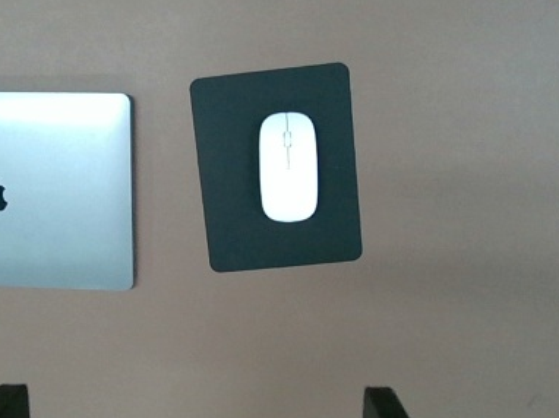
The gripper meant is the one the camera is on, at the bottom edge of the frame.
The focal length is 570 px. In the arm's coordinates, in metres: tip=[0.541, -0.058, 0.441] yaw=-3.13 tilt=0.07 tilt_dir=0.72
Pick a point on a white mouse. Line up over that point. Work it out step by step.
White mouse: at (287, 133)
Going straight down, the gripper lands at: (243, 205)
Error right in the picture ≈ 0.047 m
Error up in the picture ≈ 0.075 m
Picture right, in the arm's axes = (cos(yaw), sin(yaw)) = (cos(-3.13), sin(-3.13)) = (-1.000, -0.012)
Picture up, in the arm's axes = (-sin(yaw), cos(yaw)) = (0.012, -1.000)
Move = error right · picture right + error up · picture up = 0.047 · (-1.000, -0.012) + 0.075 · (0.012, -1.000) = (-0.046, -0.076) m
Goal = tip + move = (0.541, -0.058) + (-0.046, -0.076) = (0.495, -0.134) m
Length of the move = √((-0.046)² + (-0.076)²) = 0.089 m
Lined up before moving (within 0.02 m)? 0.089 ≥ 0.02, so no
